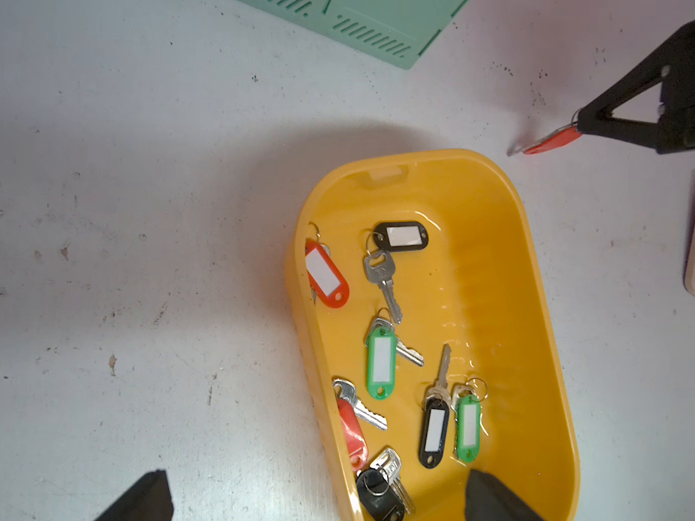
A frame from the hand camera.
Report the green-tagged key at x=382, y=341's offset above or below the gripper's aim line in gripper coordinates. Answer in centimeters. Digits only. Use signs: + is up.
-5

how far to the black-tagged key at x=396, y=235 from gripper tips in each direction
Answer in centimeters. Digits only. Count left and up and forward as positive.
(-6, +1, +19)

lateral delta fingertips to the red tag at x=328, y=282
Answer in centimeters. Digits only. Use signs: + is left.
-1

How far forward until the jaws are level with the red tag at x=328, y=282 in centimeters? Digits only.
15

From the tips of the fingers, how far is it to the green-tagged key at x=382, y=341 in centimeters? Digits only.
16

